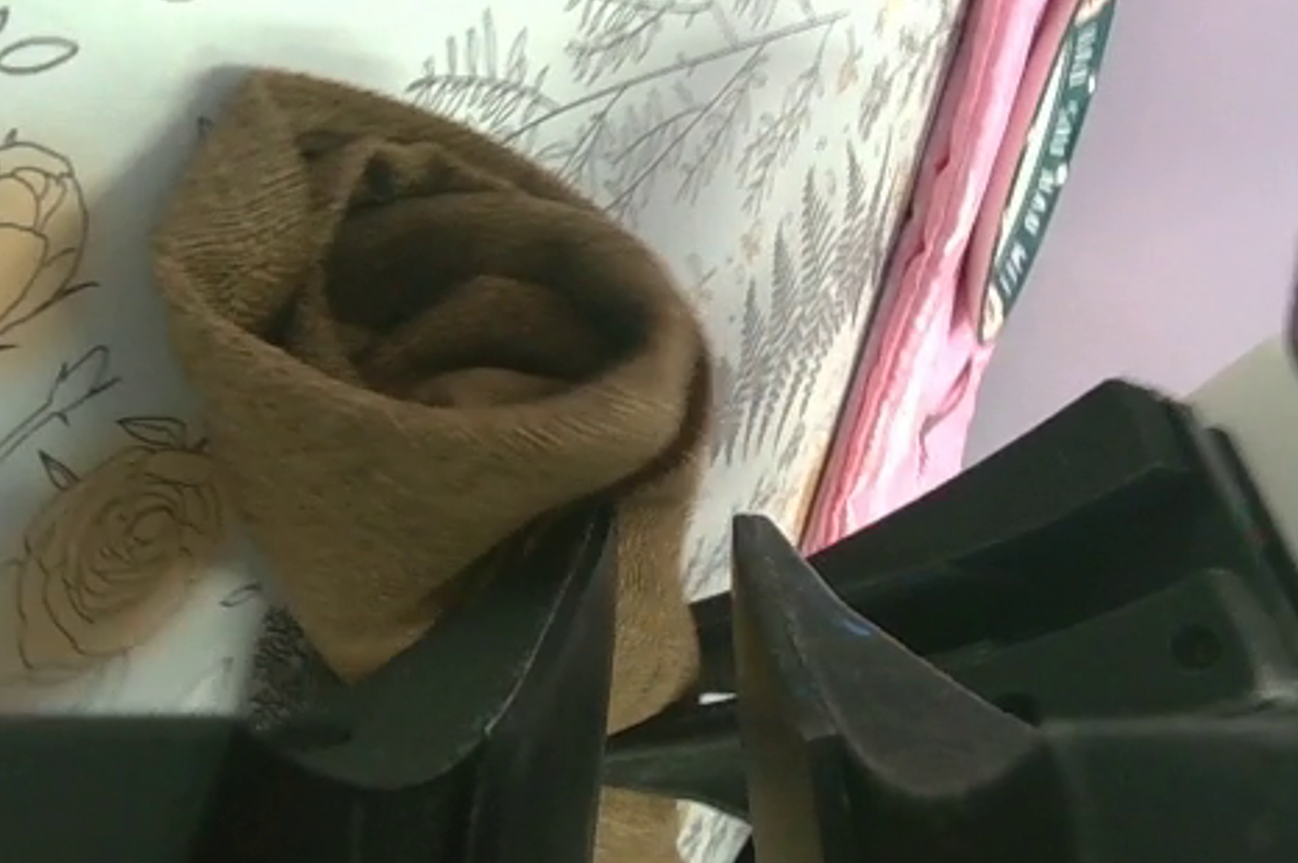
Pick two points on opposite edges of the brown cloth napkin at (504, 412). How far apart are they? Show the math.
Real size ≈ 5.8 cm
Opposite edges: (177, 347), (701, 452)
Apparent size = √((701 - 177)² + (452 - 347)²) = 534 px
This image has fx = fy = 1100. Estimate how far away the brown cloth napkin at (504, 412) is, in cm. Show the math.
Distance from the camera = focal length × real size / apparent size = 1100 × 5.8 / 534 = 11.9 cm
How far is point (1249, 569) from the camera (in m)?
0.185
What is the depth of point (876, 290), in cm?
41.1
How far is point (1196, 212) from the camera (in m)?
0.714
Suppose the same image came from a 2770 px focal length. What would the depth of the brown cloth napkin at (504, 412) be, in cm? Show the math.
Distance from the camera = focal length × real size / apparent size = 2770 × 5.8 / 534 = 30.1 cm
